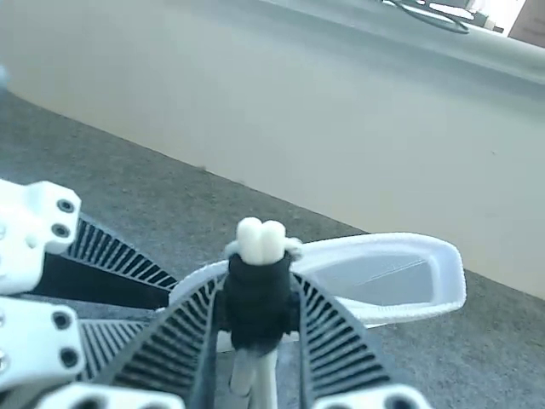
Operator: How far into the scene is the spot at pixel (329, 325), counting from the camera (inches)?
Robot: 3.9 in.
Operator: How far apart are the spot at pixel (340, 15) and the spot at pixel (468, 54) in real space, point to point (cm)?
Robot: 14.3 cm.
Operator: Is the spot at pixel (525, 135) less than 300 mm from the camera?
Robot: No.
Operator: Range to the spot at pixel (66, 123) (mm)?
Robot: 596 mm.
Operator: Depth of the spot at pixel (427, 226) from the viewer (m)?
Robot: 0.516 m.
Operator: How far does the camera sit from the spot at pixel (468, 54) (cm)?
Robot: 41.0 cm.
